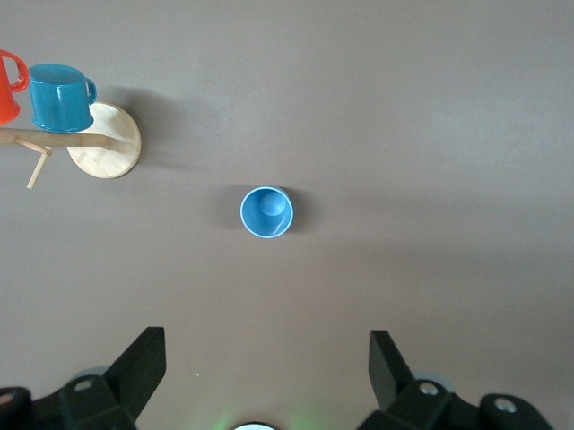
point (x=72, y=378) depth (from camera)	70.3cm
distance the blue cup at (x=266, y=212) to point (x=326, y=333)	26.2cm
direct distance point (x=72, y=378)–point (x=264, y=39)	75.3cm
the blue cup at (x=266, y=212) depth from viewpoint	62.4cm
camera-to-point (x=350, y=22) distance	56.4cm
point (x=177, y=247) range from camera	64.4cm
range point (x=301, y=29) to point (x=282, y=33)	3.3cm
